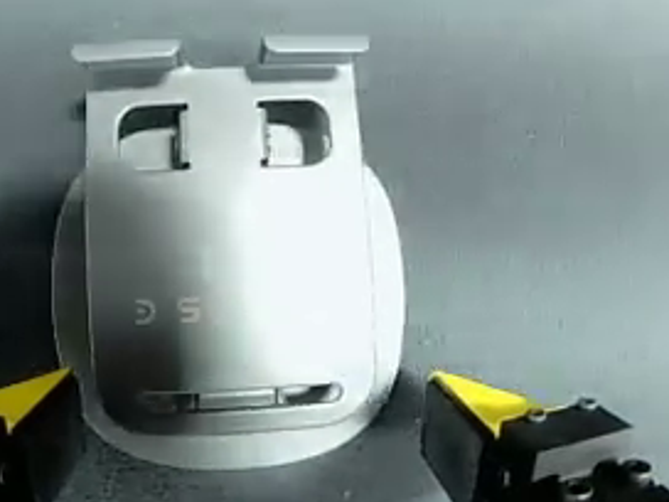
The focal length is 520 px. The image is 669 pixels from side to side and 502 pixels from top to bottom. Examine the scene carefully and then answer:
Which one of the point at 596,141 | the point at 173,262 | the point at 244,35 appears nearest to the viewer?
the point at 173,262

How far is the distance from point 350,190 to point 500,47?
0.235ft

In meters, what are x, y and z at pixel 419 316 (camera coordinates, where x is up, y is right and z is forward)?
(-0.017, 0.022, 0.130)

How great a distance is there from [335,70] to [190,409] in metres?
0.08

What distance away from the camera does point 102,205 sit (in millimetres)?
97

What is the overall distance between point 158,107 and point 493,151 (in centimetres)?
8.8

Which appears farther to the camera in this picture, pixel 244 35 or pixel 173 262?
pixel 244 35

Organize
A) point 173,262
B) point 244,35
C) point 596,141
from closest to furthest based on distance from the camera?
point 173,262, point 244,35, point 596,141

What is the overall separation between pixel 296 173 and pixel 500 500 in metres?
0.07

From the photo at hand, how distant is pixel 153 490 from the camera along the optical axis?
0.377ft

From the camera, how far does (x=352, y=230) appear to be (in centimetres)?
10.8

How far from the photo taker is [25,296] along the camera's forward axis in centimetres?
10.9

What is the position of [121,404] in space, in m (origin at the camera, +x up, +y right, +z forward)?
(-0.033, -0.042, 0.097)

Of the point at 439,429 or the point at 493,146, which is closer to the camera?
the point at 439,429

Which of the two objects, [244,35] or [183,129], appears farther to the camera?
[244,35]

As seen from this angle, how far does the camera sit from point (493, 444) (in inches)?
3.20

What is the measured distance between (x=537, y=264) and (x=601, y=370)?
0.04 metres

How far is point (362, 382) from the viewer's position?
107 mm

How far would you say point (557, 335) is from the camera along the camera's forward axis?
138 mm

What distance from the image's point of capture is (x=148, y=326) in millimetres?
98

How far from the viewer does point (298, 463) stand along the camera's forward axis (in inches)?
4.81

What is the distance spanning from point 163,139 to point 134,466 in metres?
0.08

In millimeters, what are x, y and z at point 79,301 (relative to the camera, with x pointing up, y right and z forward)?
(-13, -59, 111)
